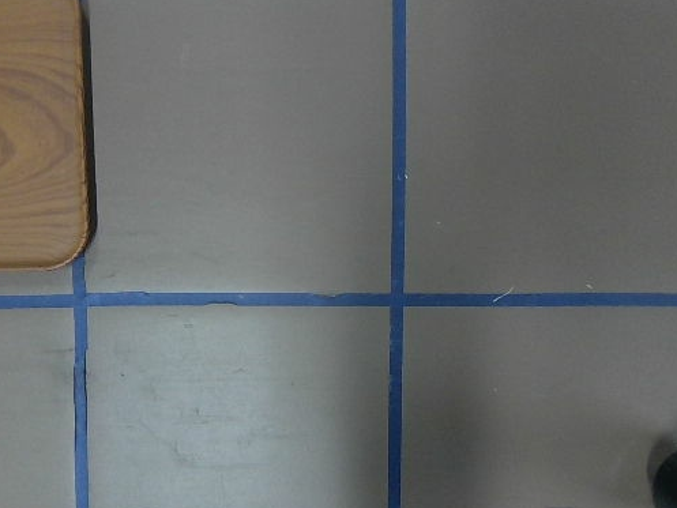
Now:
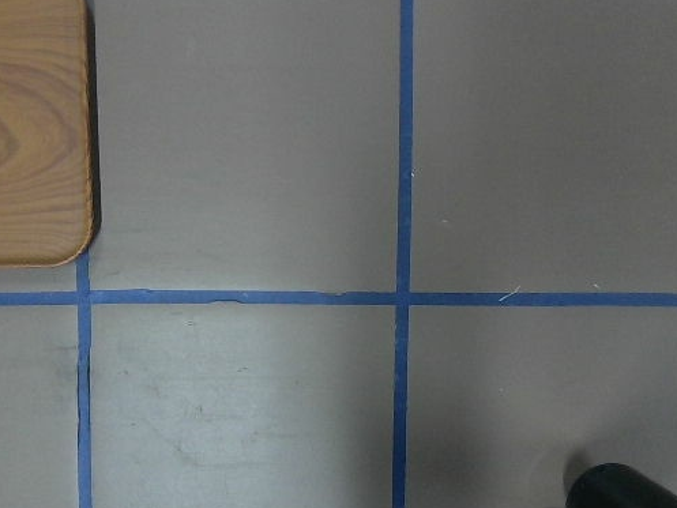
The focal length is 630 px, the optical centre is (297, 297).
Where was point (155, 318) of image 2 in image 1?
[152, 320]
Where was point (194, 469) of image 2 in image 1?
[190, 470]
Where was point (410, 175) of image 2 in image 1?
[404, 176]
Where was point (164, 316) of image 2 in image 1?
[160, 318]
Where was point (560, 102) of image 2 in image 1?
[552, 104]
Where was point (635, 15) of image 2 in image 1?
[626, 17]
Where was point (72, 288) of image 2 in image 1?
[69, 290]
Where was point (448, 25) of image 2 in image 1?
[441, 28]
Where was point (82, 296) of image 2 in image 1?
[78, 298]
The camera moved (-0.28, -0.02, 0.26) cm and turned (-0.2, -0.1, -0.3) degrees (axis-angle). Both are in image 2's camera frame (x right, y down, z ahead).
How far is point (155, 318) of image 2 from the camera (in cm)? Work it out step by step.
Same point in image 1: (152, 320)
Lens distortion: small
With the camera's turn undone = (152, 320) rotated by (0.2, 0.1, 0.3) degrees = (153, 317)
Parallax in x = 153 - 155 = -2 px, too small to triangulate
Estimated depth: about 47.9 cm
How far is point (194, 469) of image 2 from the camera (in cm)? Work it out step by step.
Same point in image 1: (190, 470)
Lens distortion: small
With the camera's turn undone = (190, 470) rotated by (0.2, 0.1, 0.3) degrees = (190, 467)
Parallax in x = 190 - 194 = -4 px, too small to triangulate
Estimated depth: about 48.5 cm
